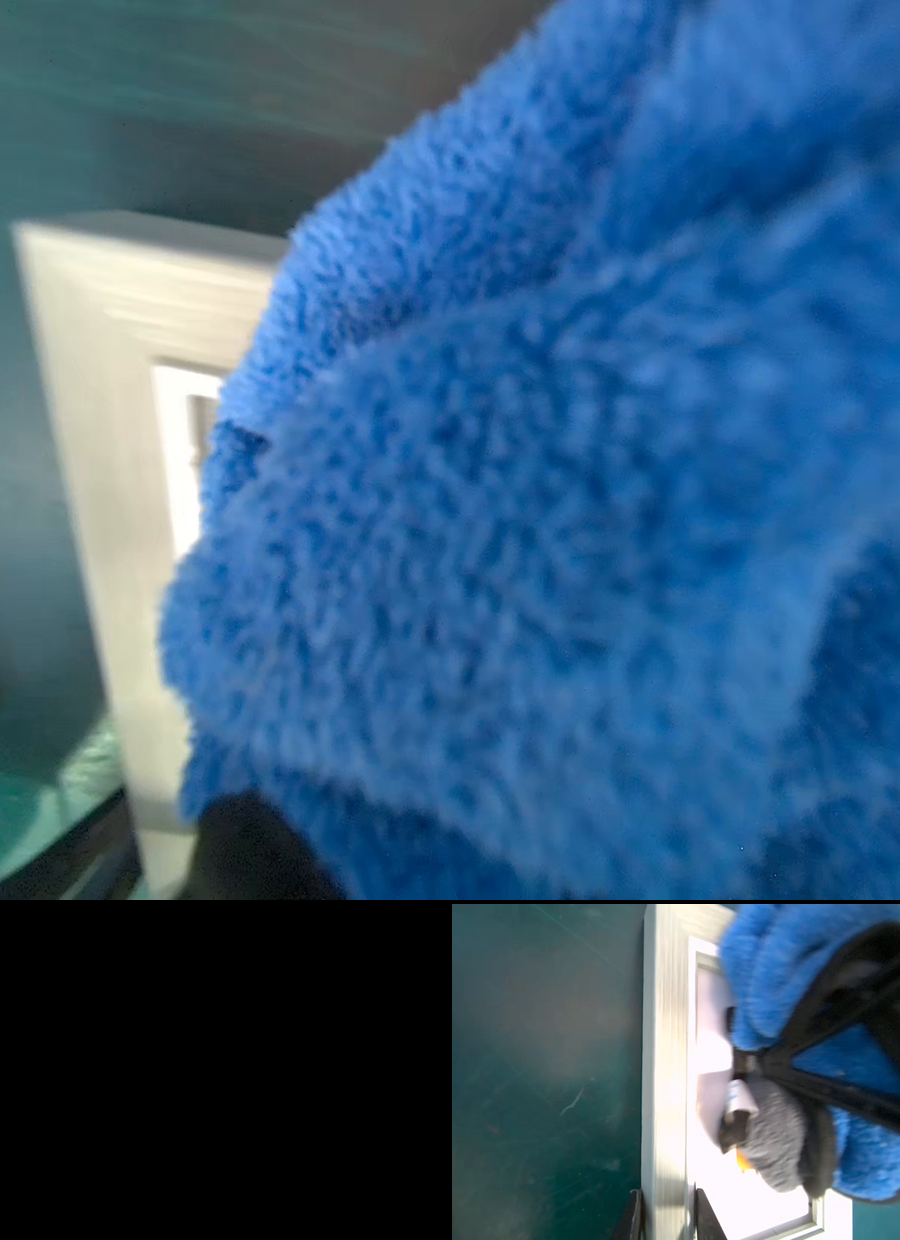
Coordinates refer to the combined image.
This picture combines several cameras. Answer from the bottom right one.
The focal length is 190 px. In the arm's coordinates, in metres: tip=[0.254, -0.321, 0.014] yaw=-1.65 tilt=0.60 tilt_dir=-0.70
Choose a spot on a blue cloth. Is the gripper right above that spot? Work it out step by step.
Blue cloth: pixel (779, 976)
Where the gripper would land: (668, 1184)
Error right in the picture ≈ 0.033 m
Error up in the picture ≈ 0.087 m
Picture right, in the arm's axes = (cos(yaw), sin(yaw)) = (cos(-1.65), sin(-1.65)) = (-0.079, -0.997)
Picture up, in the arm's axes = (-sin(yaw), cos(yaw)) = (0.997, -0.079)
Move = error right · picture right + error up · picture up = 0.033 · (-0.079, -0.997) + 0.087 · (0.997, -0.079) = (0.084, -0.040) m
Target = tip + move = (0.254, -0.321) + (0.084, -0.040) = (0.338, -0.361) m
Length of the move = √(0.084² + (-0.040)²) = 0.093 m
Lined up (within 0.02 m)? 0.093 ≥ 0.02, so no
